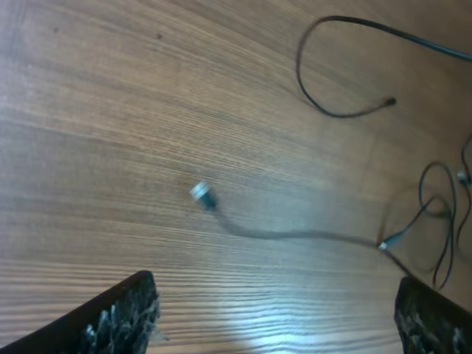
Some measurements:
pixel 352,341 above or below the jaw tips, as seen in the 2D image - below
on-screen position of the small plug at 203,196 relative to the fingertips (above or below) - above
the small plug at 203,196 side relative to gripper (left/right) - left
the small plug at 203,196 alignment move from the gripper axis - 9.0 cm to the left; 11.1 cm down
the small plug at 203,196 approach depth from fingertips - 25.3 cm
